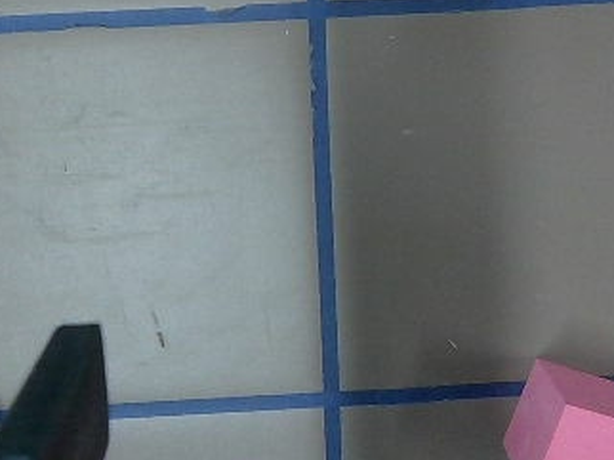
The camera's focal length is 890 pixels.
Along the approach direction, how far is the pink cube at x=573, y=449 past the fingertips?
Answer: 296 mm
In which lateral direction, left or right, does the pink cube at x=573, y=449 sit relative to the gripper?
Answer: right
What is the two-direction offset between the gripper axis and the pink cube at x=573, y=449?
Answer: right: 128 mm and down: 205 mm
